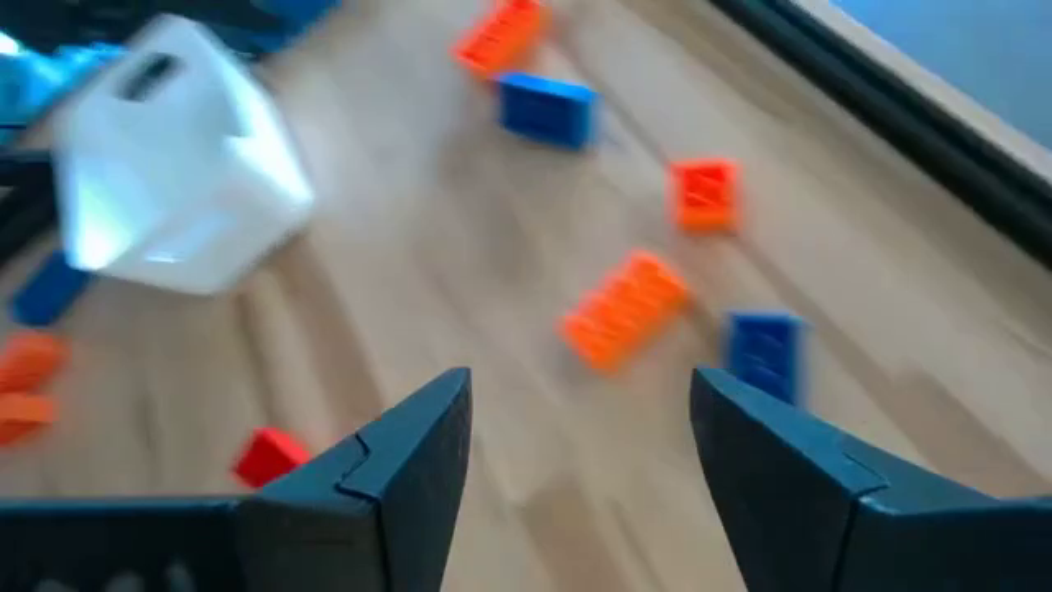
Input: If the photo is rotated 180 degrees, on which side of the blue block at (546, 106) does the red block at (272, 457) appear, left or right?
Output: right
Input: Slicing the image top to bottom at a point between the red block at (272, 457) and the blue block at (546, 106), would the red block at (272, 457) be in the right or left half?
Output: left
